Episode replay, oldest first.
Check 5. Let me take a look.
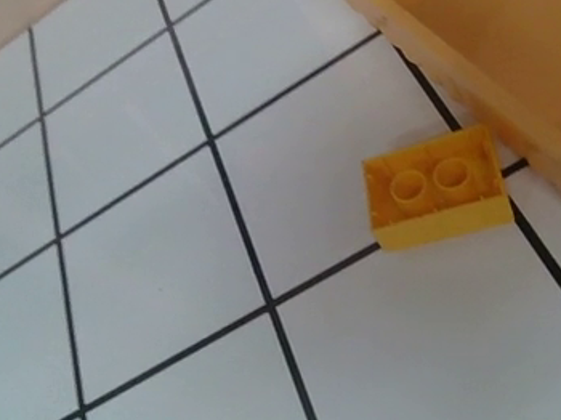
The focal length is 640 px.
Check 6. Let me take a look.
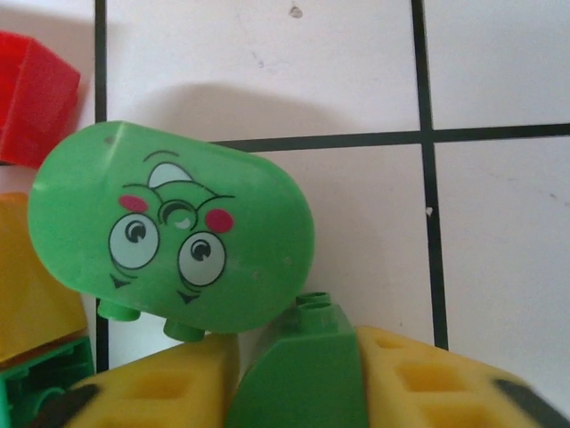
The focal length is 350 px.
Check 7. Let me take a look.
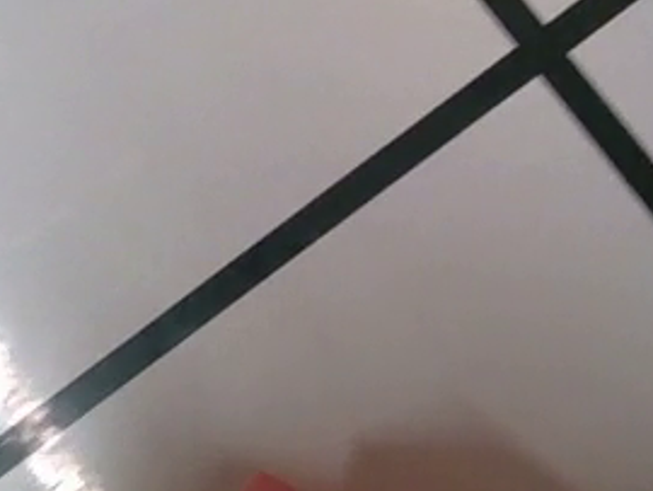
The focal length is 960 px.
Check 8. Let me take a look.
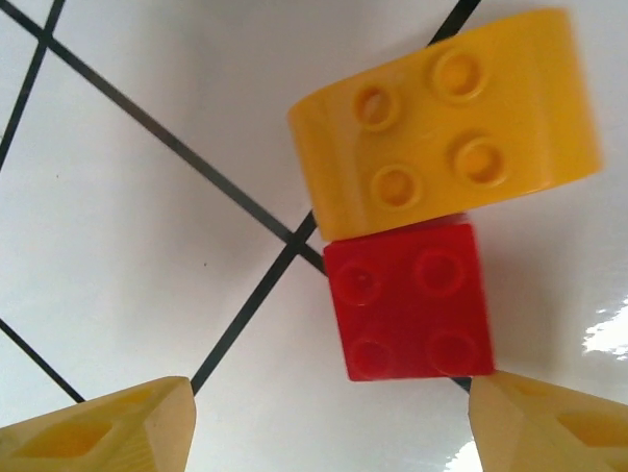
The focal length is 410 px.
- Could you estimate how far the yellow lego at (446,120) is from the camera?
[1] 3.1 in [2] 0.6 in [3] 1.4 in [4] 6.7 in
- 1
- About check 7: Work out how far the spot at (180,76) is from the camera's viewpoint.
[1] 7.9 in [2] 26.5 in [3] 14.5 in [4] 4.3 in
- 4
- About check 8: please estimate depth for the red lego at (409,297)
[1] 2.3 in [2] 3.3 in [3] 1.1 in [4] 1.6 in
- 2
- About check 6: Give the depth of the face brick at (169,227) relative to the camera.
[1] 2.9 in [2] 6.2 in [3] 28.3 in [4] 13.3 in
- 1
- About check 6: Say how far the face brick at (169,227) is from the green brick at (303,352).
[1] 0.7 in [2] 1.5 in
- 2
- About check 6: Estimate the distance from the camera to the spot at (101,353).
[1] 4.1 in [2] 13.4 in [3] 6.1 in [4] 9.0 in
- 1
